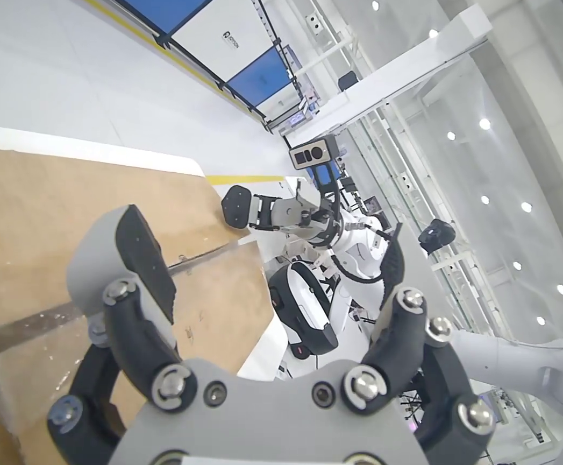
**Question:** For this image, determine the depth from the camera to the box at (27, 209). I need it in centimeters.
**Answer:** Roughly 15.0 centimeters.

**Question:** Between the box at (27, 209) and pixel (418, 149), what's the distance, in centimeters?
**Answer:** Roughly 849.1 centimeters.

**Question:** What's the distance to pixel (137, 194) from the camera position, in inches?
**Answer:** Roughly 9.6 inches.

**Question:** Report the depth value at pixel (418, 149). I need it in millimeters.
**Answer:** Roughly 7239 millimeters.

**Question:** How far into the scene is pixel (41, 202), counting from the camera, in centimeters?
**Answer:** Roughly 15.9 centimeters.

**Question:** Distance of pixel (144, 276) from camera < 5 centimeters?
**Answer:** No.

